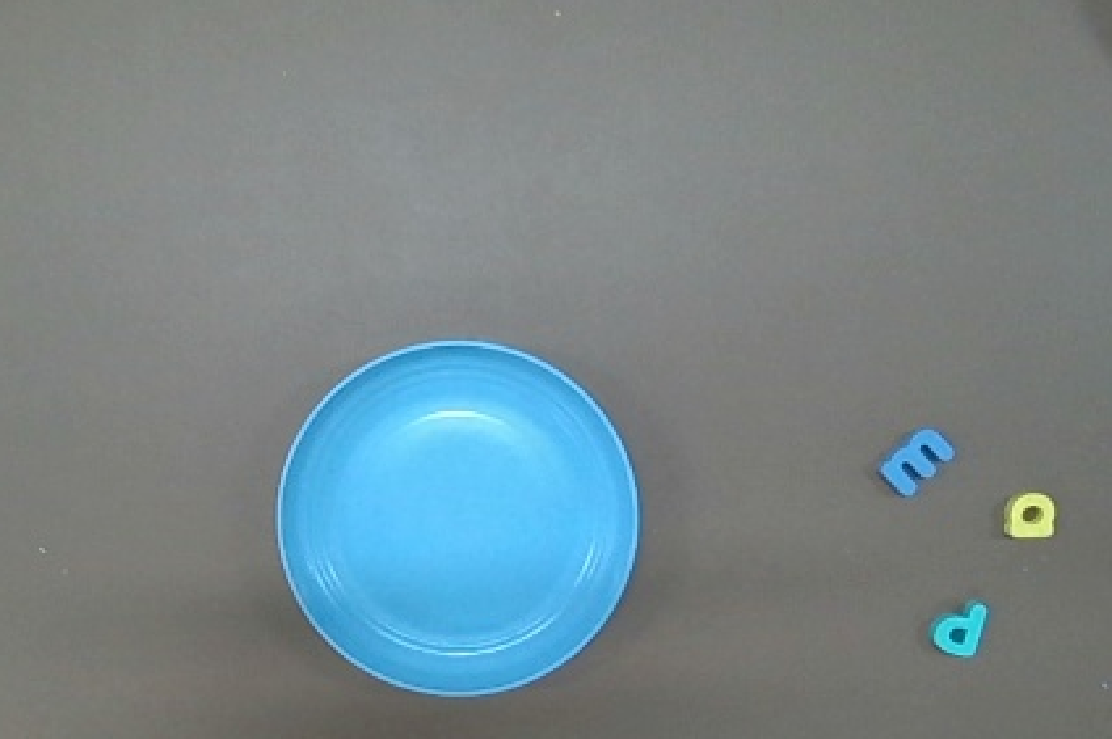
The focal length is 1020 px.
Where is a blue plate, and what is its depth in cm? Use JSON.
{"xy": [460, 520], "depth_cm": 57.2}
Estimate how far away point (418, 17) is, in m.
0.542
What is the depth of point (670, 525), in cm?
57.4
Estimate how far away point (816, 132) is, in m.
0.542
